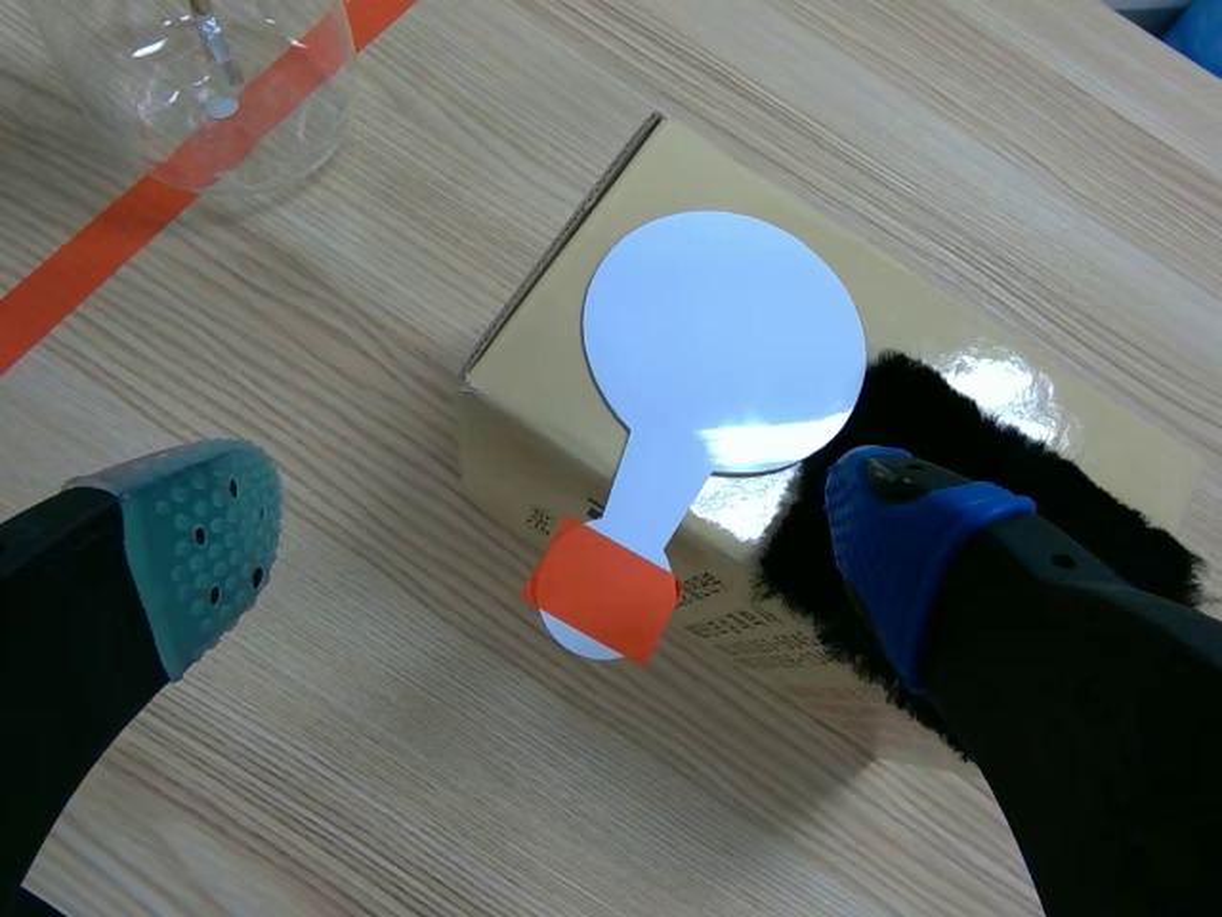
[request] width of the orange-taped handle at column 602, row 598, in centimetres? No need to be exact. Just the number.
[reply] 2
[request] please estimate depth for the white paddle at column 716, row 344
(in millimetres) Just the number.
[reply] 181
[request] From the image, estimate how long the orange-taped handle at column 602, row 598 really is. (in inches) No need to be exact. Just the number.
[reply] 1
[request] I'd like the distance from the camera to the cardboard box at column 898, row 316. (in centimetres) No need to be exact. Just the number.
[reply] 19
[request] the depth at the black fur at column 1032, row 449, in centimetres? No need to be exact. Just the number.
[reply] 18
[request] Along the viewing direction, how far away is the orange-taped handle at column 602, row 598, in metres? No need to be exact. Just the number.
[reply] 0.16
